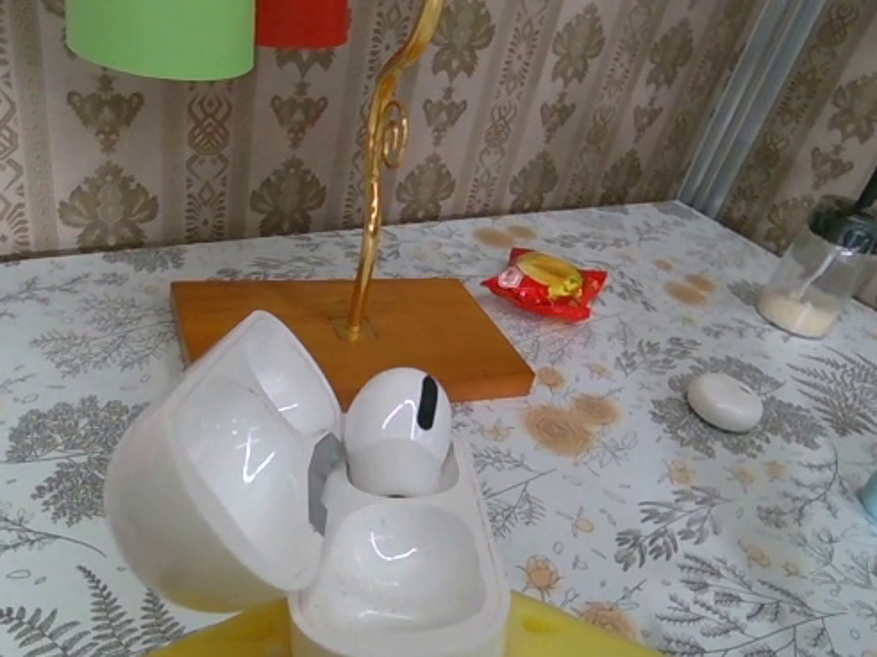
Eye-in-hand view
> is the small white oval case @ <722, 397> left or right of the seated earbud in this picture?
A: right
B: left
A: right
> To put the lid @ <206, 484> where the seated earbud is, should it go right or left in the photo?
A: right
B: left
A: right
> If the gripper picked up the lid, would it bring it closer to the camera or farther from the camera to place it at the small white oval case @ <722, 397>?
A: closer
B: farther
B: farther
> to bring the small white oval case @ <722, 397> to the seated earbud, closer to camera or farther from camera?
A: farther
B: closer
B: closer
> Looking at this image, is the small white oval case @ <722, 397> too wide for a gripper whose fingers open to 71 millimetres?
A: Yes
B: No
B: No
